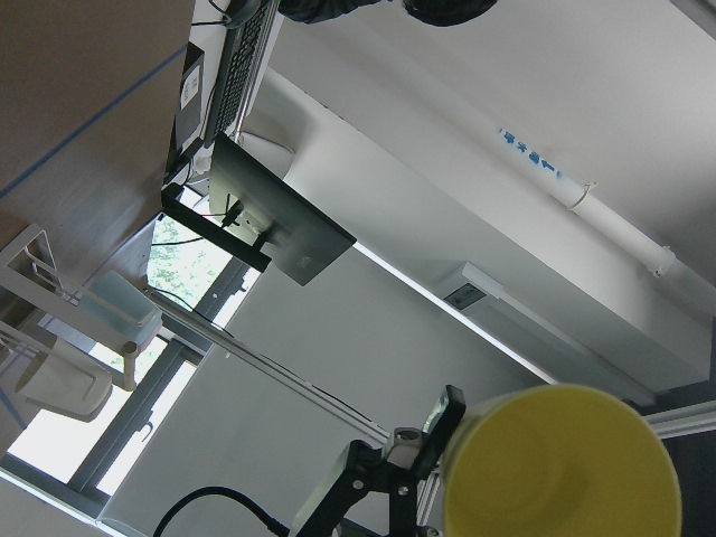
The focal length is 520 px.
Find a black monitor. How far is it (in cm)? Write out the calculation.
Position in the image: (272, 217)
Edge pixels: (210, 170), (328, 263)
Size in the image = sqrt((328 - 210)**2 + (263 - 170)**2) = 150 px
Real size ~ 31.2 cm
Depth = focal length * real size / size in the image = 520 * 31.2 / 150 = 108.2 cm
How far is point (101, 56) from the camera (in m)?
0.500
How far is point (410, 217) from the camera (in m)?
2.591
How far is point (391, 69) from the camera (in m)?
2.405
